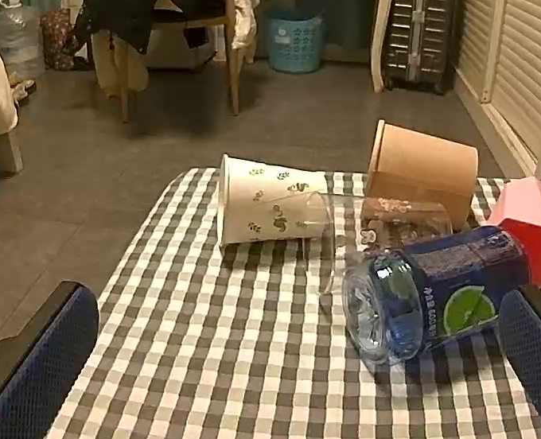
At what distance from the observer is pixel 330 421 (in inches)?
10.25

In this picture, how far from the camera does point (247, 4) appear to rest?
5.734ft

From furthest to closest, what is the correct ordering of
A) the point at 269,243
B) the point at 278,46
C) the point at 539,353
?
1. the point at 278,46
2. the point at 269,243
3. the point at 539,353

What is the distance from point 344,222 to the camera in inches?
14.25

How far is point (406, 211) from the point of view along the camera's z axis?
1.101 feet

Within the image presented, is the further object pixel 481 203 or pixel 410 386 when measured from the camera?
pixel 481 203

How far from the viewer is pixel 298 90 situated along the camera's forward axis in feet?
7.362

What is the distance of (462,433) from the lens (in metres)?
0.245

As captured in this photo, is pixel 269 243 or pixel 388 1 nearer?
pixel 269 243

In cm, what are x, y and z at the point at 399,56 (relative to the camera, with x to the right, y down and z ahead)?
(60.9, -75.8, 215.8)

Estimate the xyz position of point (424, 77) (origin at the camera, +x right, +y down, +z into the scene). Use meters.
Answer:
(0.734, -0.665, 2.180)

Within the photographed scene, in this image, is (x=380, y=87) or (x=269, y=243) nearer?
(x=269, y=243)

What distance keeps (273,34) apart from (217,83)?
0.418m

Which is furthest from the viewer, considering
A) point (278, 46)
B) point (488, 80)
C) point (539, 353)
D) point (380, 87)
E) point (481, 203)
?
point (278, 46)

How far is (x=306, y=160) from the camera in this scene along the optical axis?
1659mm

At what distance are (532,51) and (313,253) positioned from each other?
53.54 inches

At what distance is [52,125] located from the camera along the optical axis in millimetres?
1881

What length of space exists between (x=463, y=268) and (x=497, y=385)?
0.081 metres

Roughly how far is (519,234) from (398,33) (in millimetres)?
2021

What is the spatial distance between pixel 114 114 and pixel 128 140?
28.6 centimetres

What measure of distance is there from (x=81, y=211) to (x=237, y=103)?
33.29 inches

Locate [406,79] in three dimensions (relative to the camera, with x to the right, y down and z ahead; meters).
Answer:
(0.651, -0.661, 2.204)

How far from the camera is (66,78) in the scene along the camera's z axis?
2.379 metres
